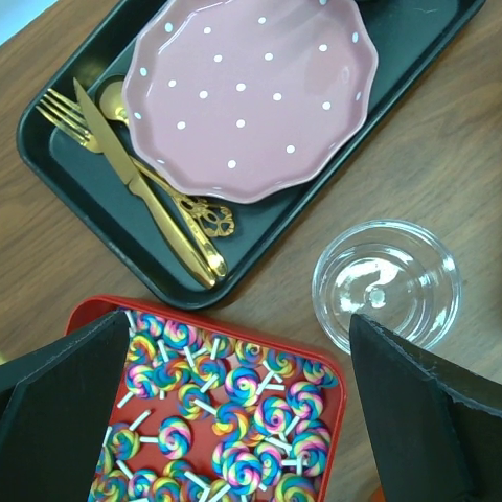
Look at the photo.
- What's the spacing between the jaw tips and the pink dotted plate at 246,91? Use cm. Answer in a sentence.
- The pink dotted plate at 246,91 lies roughly 23.1 centimeters from the fingertips.
